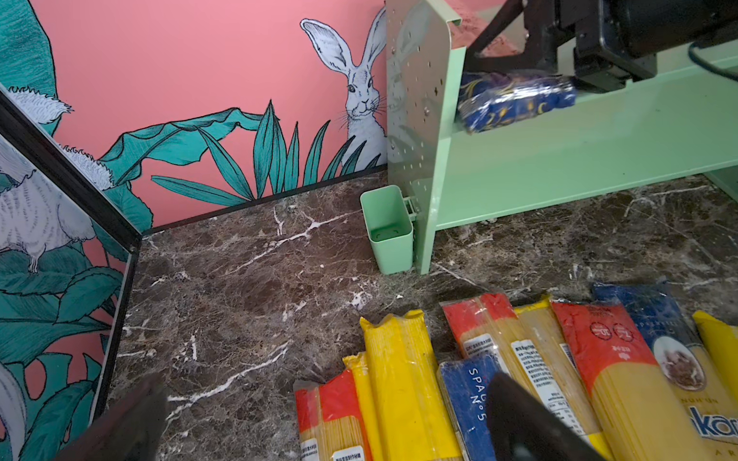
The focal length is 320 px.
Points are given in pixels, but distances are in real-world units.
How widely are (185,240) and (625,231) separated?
0.75 meters

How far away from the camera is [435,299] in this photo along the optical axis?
513mm

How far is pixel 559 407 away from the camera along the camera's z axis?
386mm

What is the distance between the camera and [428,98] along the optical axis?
32.2 centimetres

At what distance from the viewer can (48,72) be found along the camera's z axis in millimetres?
391

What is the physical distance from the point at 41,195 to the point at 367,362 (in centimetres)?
56.3

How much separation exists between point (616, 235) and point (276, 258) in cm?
54.2

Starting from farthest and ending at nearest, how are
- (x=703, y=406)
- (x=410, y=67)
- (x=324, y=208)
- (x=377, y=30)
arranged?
(x=324, y=208), (x=377, y=30), (x=703, y=406), (x=410, y=67)

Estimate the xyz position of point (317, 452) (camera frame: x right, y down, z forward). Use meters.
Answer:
(-0.062, 0.235, 0.382)

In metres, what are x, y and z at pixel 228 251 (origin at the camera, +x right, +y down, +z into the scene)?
(-0.266, 0.036, 0.581)

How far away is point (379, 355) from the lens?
1.386 ft

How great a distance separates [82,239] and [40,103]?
0.23 meters

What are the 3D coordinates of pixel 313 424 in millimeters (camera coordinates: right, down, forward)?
(-70, 214, 396)

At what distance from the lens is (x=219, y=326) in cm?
50.3

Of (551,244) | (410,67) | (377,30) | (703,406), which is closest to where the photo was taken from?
(410,67)

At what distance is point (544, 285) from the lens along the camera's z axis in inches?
20.41

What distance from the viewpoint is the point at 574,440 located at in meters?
0.08

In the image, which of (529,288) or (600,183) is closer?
(600,183)

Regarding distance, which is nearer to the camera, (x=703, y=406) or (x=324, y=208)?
(x=703, y=406)

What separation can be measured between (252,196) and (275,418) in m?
0.40

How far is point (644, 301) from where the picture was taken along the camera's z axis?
47.0 centimetres

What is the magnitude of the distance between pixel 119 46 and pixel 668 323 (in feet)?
2.58

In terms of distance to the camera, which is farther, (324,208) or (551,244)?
(324,208)
